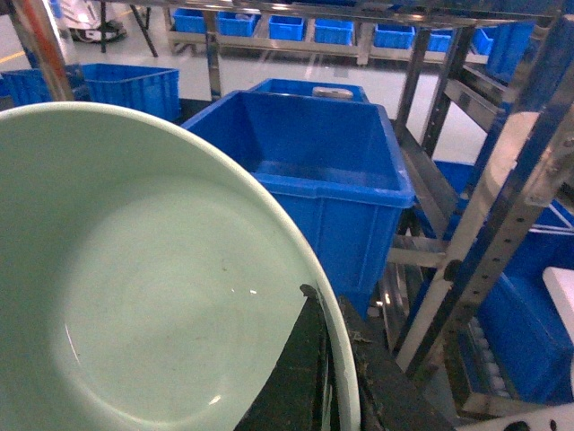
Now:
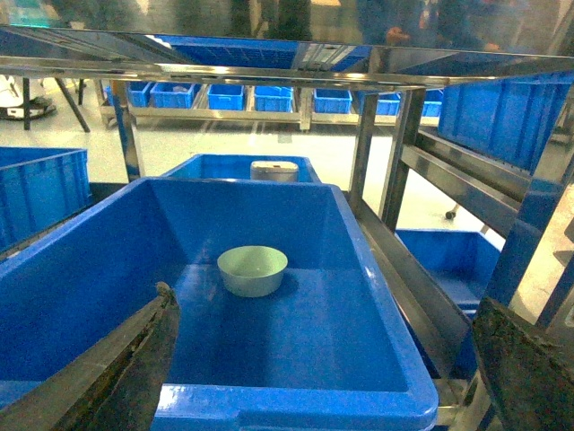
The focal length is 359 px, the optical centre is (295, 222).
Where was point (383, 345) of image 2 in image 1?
[393, 181]
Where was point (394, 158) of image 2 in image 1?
[438, 91]
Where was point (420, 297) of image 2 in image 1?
[437, 197]
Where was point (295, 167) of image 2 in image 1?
[350, 93]
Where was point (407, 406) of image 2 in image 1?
[397, 194]
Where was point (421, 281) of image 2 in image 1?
[440, 186]
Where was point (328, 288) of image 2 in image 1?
[367, 180]
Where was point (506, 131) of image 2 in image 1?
hidden
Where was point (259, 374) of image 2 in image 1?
hidden
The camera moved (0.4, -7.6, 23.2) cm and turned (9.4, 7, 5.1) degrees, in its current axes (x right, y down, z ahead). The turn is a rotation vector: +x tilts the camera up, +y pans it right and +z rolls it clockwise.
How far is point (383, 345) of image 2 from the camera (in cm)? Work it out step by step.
In image 1: (393, 181)
Lens distortion: small
With the camera's turn undone = (393, 181) rotated by (-9.4, -7, -5.1) degrees = (345, 234)
Parallax in y = 234 − 345 = -111 px
Pixels from centre = 234 − 222 = 12 px
Depth = (focal length × move down − pixels from centre × move ahead) / parallax = (359 × (-7.6) − 12 × 23.2) / (-111) = (-2728.4 − 278.4) / (-111) = -3006.8 / (-111) = 27.1 cm
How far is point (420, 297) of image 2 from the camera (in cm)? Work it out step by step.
In image 1: (437, 197)
Lens distortion: small
With the camera's turn undone = (437, 197) rotated by (-9.4, -7, -5.1) degrees = (388, 246)
Parallax in y = 246 − 297 = -51 px
Pixels from centre = 246 − 222 = 24 px
Depth = (focal length × move down − pixels from centre × move ahead) / parallax = (359 × (-7.6) − 24 × 23.2) / (-51) = (-2728.4 − 556.8) / (-51) = -3285.2 / (-51) = 64.4 cm
